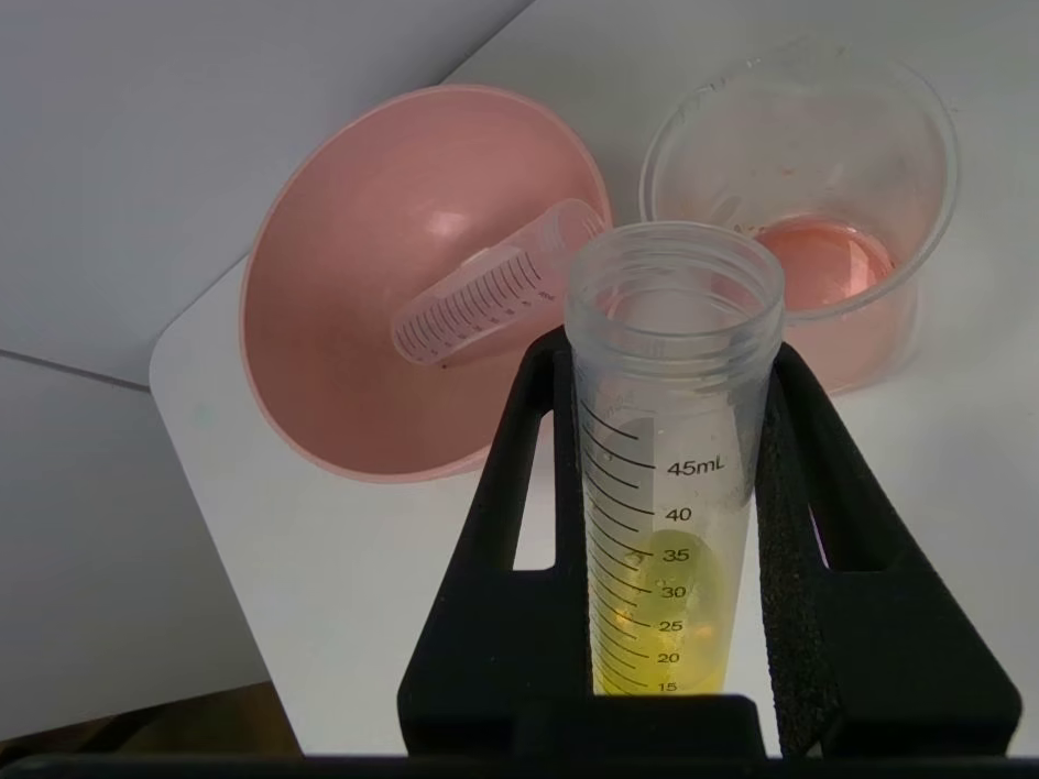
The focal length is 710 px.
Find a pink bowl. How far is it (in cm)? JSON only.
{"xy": [460, 158], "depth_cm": 29.5}
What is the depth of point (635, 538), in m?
0.12
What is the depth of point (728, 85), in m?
0.20
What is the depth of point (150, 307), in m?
0.37
